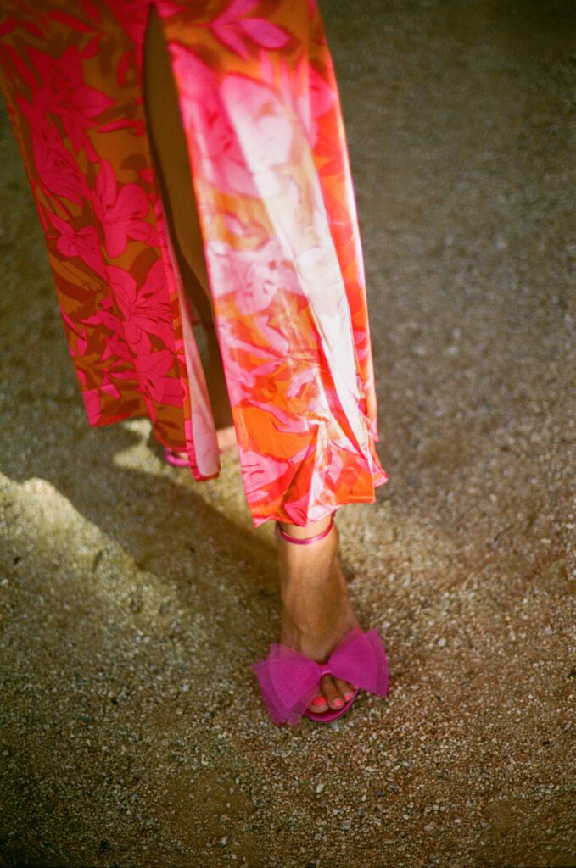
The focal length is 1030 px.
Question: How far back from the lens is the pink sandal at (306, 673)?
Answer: 1.21 m

